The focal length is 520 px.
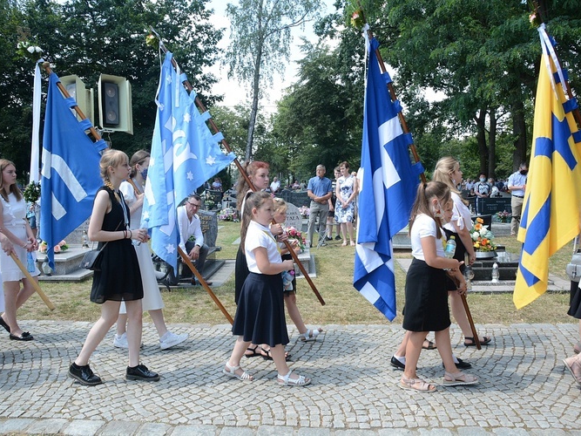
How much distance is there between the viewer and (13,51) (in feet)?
99.4

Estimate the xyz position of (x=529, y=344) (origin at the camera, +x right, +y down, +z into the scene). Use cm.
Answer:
(241, 127, 530)

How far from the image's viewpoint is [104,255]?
170 inches

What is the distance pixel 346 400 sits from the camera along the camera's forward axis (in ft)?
13.1

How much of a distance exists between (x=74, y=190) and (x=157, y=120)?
109cm

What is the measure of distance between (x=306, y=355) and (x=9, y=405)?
2563 mm

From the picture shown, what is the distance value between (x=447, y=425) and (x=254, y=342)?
1.56 metres

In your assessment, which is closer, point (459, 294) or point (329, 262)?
point (459, 294)

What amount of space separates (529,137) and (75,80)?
3800 centimetres

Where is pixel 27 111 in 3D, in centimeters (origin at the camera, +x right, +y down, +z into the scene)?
(-1531, -621, 3041)

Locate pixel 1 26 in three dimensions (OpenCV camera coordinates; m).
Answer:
(-16.01, -10.59, 28.93)

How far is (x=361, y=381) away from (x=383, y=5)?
710 inches

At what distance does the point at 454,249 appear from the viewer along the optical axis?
4597mm

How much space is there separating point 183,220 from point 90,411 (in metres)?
4.30

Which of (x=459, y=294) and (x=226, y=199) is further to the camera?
(x=226, y=199)

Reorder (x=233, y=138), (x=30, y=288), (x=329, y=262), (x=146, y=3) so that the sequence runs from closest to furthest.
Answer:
(x=30, y=288) < (x=329, y=262) < (x=146, y=3) < (x=233, y=138)

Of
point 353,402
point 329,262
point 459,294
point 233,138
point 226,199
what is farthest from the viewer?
point 233,138

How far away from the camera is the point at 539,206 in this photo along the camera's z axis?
4.70m

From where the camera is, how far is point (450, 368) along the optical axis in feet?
13.8

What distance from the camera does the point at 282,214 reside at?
4867 millimetres

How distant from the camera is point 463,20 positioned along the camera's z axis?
16.1m

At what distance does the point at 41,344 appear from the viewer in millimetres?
5486

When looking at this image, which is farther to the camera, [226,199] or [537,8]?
[226,199]
